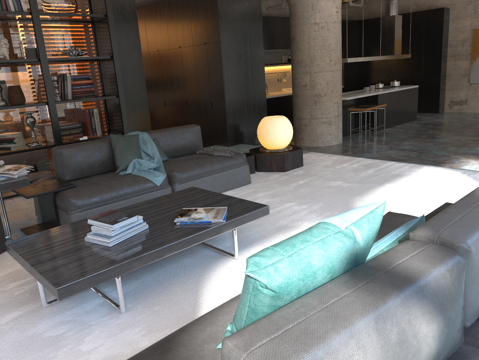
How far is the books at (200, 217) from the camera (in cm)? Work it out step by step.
Edge pixels: (176, 217), (226, 214)
True span ≈ 34.2 cm
Apparent span = √((226 - 176)² + (217 - 214)²) = 50 px
Focal length ≈ 410 px
Distance from the camera = focal length · true span / apparent span = 410 · 34.2 / 50 = 280.4 cm
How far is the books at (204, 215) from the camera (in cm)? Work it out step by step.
Edge pixels: (177, 216), (226, 214)
True span ≈ 33.3 cm
Apparent span = √((226 - 177)² + (216 - 214)²) = 49 px
Distance from the camera = focal length · true span / apparent span = 410 · 33.3 / 49 = 278.6 cm
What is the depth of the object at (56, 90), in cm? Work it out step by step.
Edge pixels: (55, 76), (56, 101)
True span ≈ 31.3 cm
Apparent span = √((56 - 55)² + (101 - 76)²) = 25 px
Distance from the camera = focal length · true span / apparent span = 410 · 31.3 / 25 = 513.3 cm
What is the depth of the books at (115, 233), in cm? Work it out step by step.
Edge pixels: (88, 218), (144, 230)
True span ≈ 36.3 cm
Apparent span = √((144 - 88)² + (230 - 218)²) = 57 px
Distance from the camera = focal length · true span / apparent span = 410 · 36.3 / 57 = 261.1 cm
